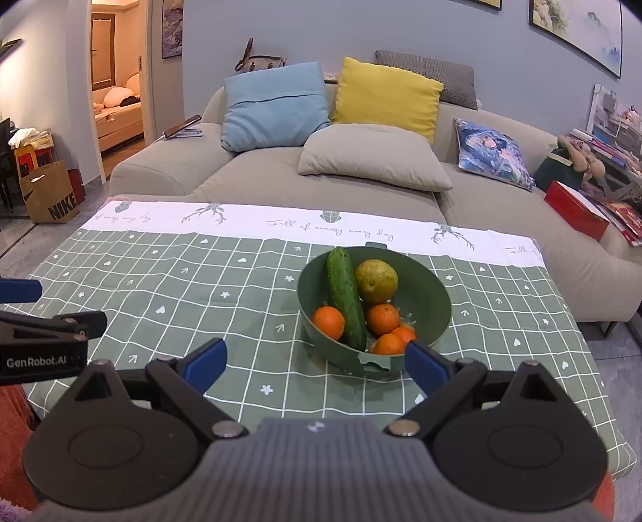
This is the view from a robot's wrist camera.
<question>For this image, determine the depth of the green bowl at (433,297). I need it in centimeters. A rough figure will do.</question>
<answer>39 centimeters</answer>
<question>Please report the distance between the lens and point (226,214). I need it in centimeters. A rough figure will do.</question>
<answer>67 centimeters</answer>
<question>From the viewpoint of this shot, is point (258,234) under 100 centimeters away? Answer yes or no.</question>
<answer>yes</answer>
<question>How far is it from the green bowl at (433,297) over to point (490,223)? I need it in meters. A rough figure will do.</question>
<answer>0.49 meters</answer>
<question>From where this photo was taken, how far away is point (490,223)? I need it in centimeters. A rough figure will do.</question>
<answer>72 centimeters</answer>
